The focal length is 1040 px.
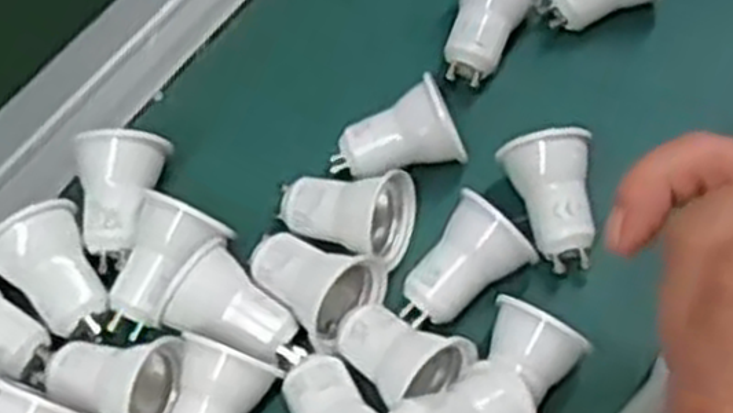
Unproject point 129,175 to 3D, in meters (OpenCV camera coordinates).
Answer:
(-0.079, -0.011, 0.365)

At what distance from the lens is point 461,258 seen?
0.337 m

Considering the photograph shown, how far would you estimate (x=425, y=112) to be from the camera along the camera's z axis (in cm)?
36.6

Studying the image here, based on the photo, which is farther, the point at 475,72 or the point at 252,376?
the point at 475,72

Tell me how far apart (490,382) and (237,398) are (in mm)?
77

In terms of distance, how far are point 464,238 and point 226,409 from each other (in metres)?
0.090

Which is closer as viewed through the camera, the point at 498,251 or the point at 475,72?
the point at 498,251

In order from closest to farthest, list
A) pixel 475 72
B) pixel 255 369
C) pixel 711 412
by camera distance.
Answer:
pixel 711 412 < pixel 255 369 < pixel 475 72

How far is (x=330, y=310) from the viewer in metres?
0.348

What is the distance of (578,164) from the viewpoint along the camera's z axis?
34.8cm

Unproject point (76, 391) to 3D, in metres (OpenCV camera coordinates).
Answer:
(-0.088, 0.056, 0.337)

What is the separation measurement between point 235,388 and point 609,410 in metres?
0.115

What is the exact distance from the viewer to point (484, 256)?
337 millimetres

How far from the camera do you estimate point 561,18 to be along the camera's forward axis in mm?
399

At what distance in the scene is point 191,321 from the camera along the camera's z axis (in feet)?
1.134

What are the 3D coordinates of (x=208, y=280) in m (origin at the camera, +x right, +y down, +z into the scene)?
(-0.051, 0.024, 0.349)

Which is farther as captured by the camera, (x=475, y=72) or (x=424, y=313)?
(x=475, y=72)

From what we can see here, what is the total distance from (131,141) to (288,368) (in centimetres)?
9.6

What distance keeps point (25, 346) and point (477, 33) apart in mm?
186

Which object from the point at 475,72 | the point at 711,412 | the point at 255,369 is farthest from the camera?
the point at 475,72

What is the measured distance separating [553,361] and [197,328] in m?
0.114

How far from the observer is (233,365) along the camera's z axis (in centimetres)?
32.4

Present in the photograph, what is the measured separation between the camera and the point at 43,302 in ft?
1.179
